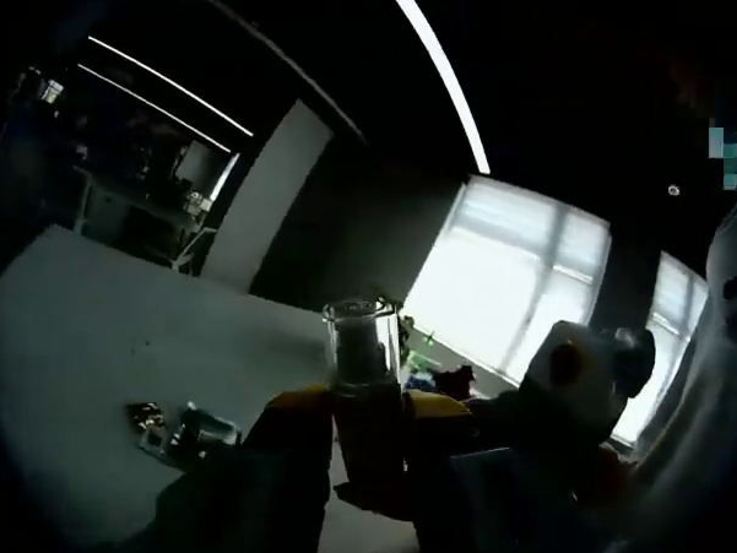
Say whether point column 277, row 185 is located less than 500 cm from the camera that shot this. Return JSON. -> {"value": true}
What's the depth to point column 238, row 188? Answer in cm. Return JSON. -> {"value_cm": 248.8}
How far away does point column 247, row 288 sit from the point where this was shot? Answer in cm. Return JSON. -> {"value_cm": 300.8}
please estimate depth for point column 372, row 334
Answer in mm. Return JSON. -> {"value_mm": 90}
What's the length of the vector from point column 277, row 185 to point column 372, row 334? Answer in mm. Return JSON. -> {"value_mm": 3105}
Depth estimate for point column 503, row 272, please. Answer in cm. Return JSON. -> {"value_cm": 232.1}
